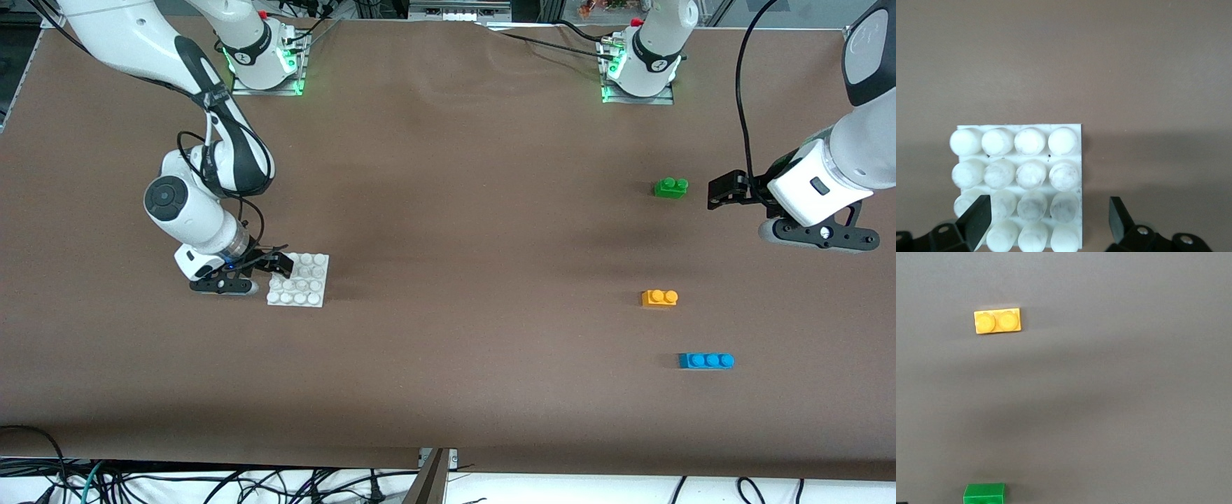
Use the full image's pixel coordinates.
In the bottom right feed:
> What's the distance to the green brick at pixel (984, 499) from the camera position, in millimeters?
Roughly 542 mm from the viewpoint.
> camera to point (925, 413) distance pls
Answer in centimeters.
It's about 53.7 cm away.
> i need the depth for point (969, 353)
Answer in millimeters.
Its depth is about 522 mm.
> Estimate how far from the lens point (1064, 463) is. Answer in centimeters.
Roughly 58.3 cm from the viewpoint.
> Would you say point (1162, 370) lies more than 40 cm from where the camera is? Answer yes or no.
yes
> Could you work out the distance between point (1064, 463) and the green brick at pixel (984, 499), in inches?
It comes to 5.5 in.
